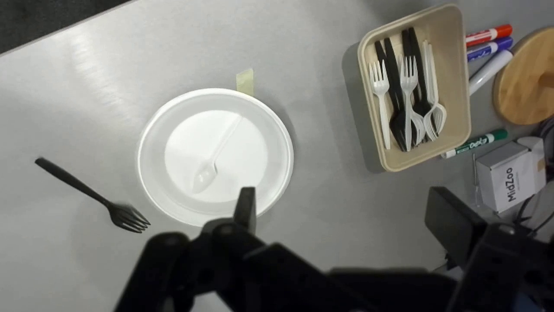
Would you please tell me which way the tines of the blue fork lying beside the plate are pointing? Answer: The fork beside the plate is black, not blue, and its tines point toward the lower right.
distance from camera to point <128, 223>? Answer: 19.0 inches
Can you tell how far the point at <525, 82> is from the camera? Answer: 20.3 inches
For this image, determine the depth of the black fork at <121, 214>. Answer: 18.8 inches
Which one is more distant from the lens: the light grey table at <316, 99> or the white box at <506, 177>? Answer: the white box
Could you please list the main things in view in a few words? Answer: Plate, plastic cutlery, beige container, markers, small box, round wooden object
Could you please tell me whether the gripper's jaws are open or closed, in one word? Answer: Open
